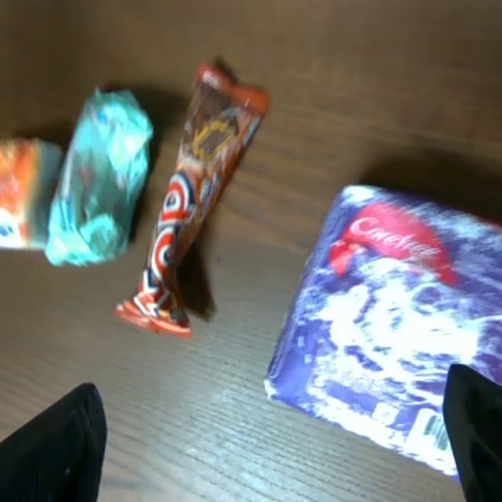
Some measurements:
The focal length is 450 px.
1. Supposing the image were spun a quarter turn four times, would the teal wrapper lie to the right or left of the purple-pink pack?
Left
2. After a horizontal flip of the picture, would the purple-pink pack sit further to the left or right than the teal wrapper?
Left
